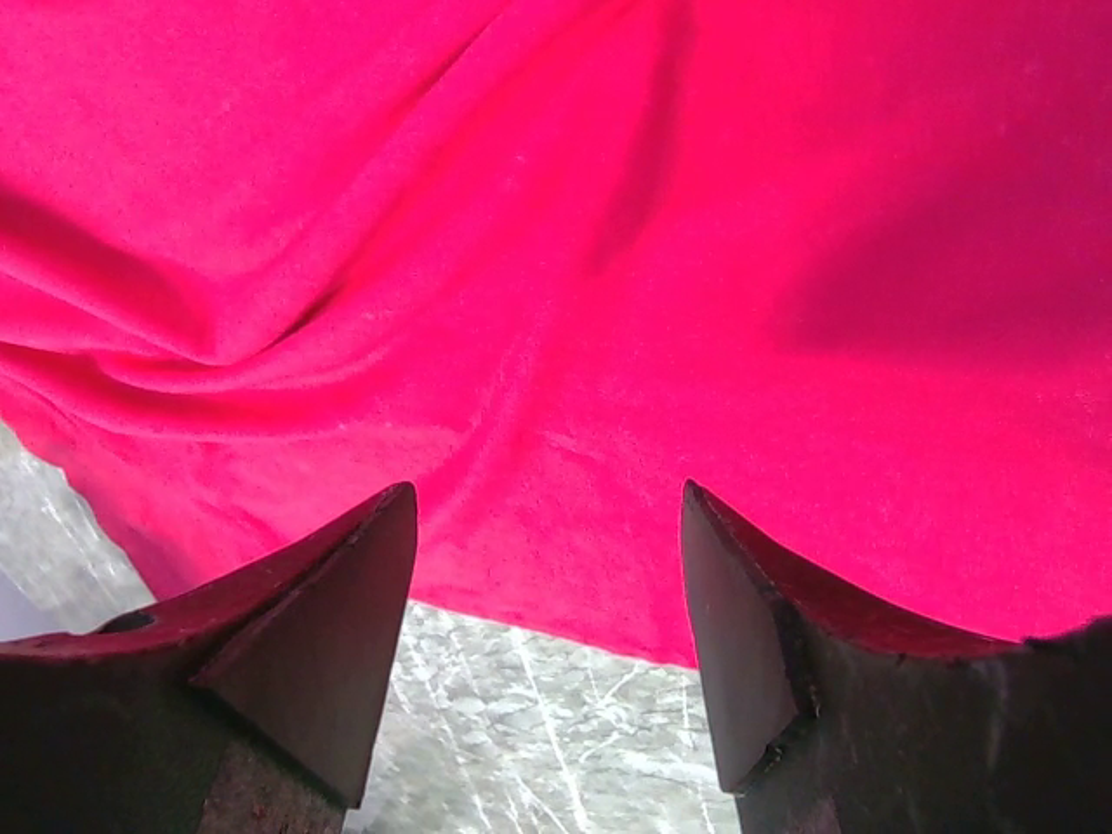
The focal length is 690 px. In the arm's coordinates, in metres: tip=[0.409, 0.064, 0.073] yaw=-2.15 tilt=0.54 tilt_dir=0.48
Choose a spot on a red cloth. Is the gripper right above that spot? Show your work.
Red cloth: pixel (549, 261)
Spot straight below the gripper: (643, 379)
Offset right in the picture ≈ -0.028 m
Offset up in the picture ≈ 0.030 m
Picture right, in the arm's axes = (cos(yaw), sin(yaw)) = (cos(-2.15), sin(-2.15)) = (-0.547, -0.837)
Picture up, in the arm's axes = (-sin(yaw), cos(yaw)) = (0.837, -0.547)
Move = offset right × picture right + offset up × picture up = -0.028 × (-0.547, -0.837) + 0.030 × (0.837, -0.547) = (0.040, 0.007) m
Goal = tip + move = (0.409, 0.064) + (0.040, 0.007) = (0.449, 0.071) m
Distance to move = √(0.040² + 0.007²) = 0.041 m
Lined up (within 0.02 m)? 0.041 ≥ 0.02, so no
